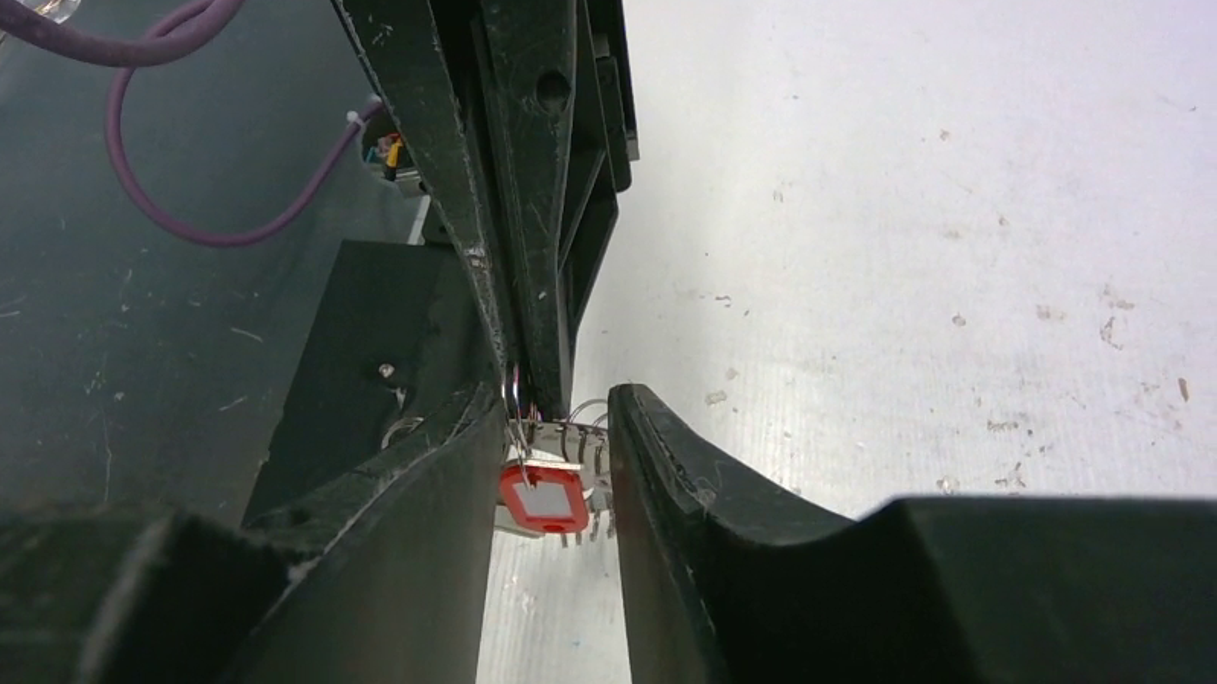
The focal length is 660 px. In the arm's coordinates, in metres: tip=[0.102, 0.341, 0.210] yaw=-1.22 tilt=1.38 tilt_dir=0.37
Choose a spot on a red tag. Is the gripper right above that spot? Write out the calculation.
Red tag: at (546, 501)
Spot straight below the gripper: (561, 423)
Error right in the picture ≈ -0.008 m
Error up in the picture ≈ -0.012 m
Picture right, in the arm's axes = (cos(yaw), sin(yaw)) = (cos(-1.22), sin(-1.22)) = (0.344, -0.939)
Picture up, in the arm's axes = (-sin(yaw), cos(yaw)) = (0.939, 0.344)
Move = error right × picture right + error up × picture up = -0.008 × (0.344, -0.939) + (-0.012) × (0.939, 0.344) = (-0.014, 0.003) m
New position = tip + move = (0.102, 0.341) + (-0.014, 0.003) = (0.088, 0.344) m
Length of the move = √((-0.014)² + 0.003²) = 0.014 m
Lined up (within 0.02 m)? 0.014 < 0.02, so yes
